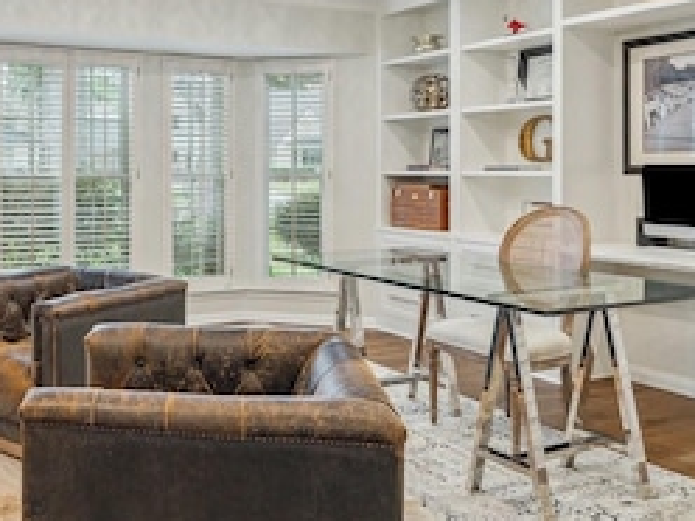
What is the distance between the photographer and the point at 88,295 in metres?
3.21

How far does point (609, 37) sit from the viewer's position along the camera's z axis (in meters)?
5.20

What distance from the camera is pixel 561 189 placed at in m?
5.01

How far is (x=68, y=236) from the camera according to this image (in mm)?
5456

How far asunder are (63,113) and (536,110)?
3.28 metres

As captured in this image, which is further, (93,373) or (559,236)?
(559,236)

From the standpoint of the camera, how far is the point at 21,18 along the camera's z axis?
4.47 metres

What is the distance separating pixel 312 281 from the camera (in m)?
6.58

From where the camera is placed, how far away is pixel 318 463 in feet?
5.89

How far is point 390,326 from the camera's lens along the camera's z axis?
6506 millimetres

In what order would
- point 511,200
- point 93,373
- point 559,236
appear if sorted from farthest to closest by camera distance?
point 511,200 → point 559,236 → point 93,373

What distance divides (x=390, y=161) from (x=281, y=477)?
484 cm

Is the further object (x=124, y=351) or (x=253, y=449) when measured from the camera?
(x=124, y=351)

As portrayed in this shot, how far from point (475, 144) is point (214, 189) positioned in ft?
6.57

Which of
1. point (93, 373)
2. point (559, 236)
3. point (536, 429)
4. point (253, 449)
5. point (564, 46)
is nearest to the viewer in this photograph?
point (253, 449)

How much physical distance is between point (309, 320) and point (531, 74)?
8.41 ft

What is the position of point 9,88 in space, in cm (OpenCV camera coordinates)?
(-241, -124, 506)

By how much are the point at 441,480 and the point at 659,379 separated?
2.31 m

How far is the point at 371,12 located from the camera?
6259mm

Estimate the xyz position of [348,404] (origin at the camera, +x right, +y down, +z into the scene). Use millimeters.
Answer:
(-17, 322, 1839)

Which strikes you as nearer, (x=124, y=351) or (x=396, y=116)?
(x=124, y=351)

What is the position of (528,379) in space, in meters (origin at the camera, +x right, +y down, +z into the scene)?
(0.61, 0.42, 3.16)

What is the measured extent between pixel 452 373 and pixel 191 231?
268 cm
